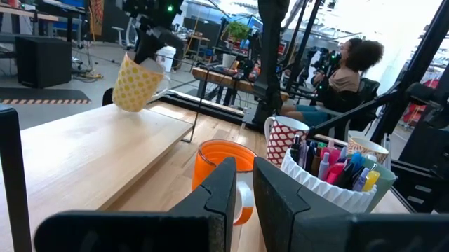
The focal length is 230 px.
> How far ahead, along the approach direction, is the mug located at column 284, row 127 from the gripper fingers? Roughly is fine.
395 millimeters
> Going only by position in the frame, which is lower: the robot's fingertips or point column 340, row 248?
Point column 340, row 248
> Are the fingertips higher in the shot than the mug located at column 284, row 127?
No
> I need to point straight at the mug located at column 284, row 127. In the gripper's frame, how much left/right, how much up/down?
Right by 122 millimeters, then down by 120 millimeters
